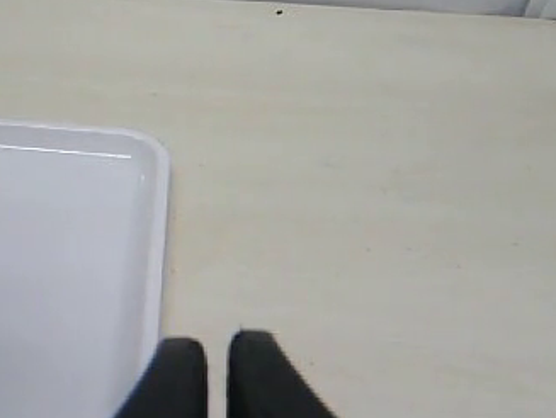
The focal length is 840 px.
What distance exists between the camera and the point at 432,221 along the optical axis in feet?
1.590

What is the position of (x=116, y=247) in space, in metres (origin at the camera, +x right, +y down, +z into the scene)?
(-0.083, 0.020, 0.425)

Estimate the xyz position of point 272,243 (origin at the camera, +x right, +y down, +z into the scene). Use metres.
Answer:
(-0.003, 0.018, 0.447)

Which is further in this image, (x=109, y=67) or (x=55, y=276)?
(x=109, y=67)

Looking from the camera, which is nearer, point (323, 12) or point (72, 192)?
point (72, 192)

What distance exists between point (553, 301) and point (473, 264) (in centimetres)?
4.2

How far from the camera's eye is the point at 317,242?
0.454 metres

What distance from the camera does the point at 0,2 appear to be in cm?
62.7

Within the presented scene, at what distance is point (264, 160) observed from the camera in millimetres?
508

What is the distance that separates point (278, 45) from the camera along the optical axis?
2.084ft

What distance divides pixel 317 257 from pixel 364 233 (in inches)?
1.45

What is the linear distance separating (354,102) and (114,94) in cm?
16.3

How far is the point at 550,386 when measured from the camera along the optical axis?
398mm

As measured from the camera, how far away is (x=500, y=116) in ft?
1.952

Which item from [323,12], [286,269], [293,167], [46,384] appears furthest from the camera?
[323,12]

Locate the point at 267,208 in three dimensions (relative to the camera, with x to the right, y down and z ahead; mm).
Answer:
(-6, -1, 470)

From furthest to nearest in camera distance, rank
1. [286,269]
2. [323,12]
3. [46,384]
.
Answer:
[323,12]
[286,269]
[46,384]

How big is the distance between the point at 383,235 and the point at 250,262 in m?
0.081

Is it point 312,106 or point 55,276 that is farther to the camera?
point 312,106

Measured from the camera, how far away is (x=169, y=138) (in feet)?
1.681

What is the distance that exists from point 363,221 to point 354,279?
0.050m

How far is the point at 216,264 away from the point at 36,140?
144mm

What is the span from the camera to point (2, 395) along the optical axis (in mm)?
342
